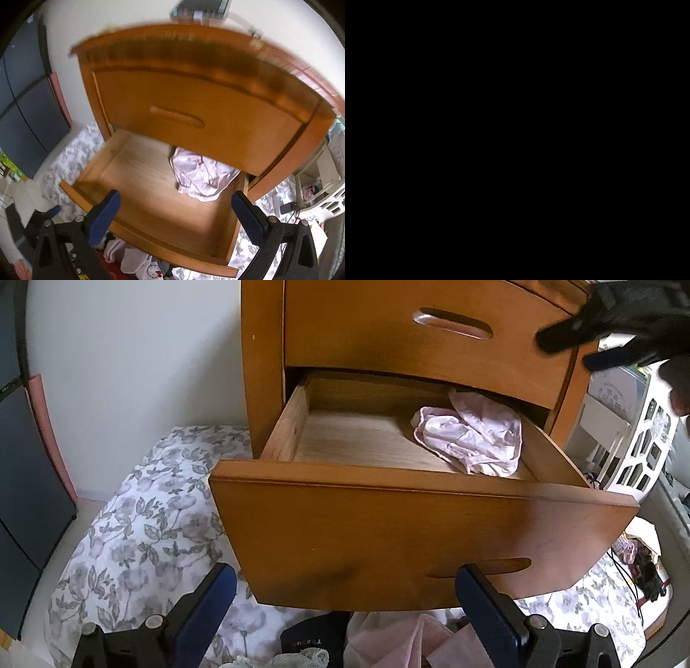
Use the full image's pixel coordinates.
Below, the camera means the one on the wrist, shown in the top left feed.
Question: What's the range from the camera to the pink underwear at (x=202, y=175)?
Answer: 12 inches.

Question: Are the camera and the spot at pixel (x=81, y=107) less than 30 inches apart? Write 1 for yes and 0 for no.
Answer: 0

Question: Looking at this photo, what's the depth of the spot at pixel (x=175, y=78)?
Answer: 6 inches.

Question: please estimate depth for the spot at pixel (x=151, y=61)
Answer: 6 inches.

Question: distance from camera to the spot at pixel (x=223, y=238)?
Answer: 9 inches.

